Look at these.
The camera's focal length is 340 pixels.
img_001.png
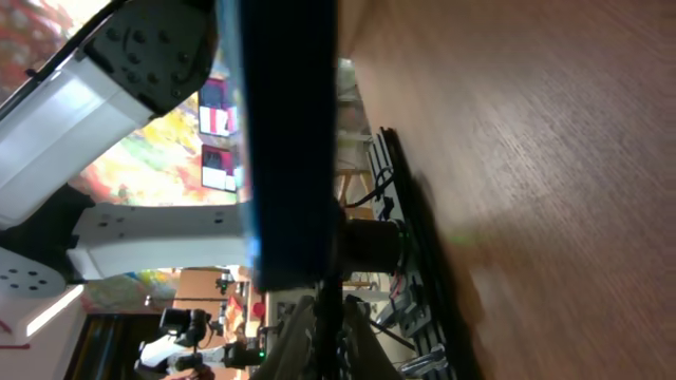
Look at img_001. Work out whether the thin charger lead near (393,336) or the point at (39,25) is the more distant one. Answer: The point at (39,25)
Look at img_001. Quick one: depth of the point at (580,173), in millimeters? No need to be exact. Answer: 235 millimetres
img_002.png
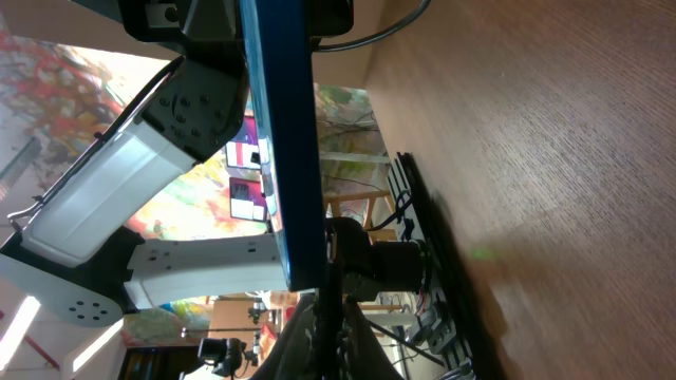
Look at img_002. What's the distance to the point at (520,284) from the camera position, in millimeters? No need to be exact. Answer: 306 millimetres
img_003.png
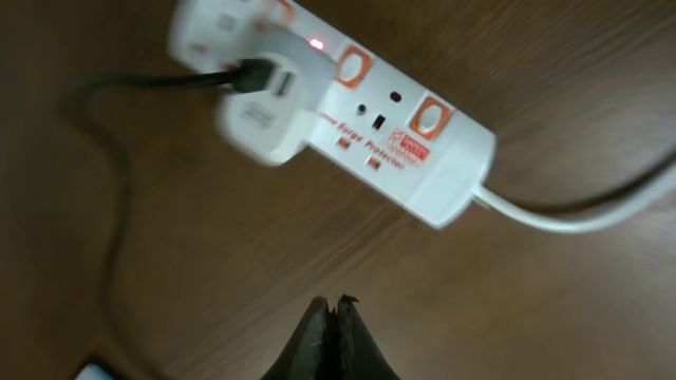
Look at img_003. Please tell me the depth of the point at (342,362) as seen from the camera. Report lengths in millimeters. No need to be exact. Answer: 60 millimetres
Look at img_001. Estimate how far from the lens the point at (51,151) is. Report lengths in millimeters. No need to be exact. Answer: 242 millimetres
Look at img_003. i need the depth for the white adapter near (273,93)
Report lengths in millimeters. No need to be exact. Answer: 177 millimetres
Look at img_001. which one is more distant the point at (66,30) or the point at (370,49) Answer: The point at (66,30)
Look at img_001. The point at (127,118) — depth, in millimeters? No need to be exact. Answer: 231 millimetres
